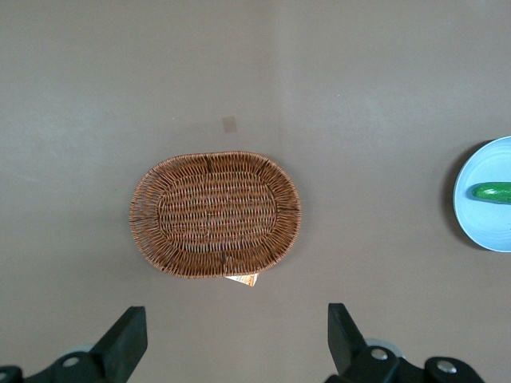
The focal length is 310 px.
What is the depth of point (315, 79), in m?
0.555
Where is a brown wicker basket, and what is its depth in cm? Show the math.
Position in the image: (215, 214)
Edges: (131, 204), (300, 225)
Size in the image = √((300 - 131)² + (225 - 204)²) = 170 px
Real size ≈ 29.8 cm
Distance = focal length · real size / size in the image = 310 · 29.8 / 170 = 54.3 cm
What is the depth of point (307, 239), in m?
0.594
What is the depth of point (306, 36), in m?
0.544
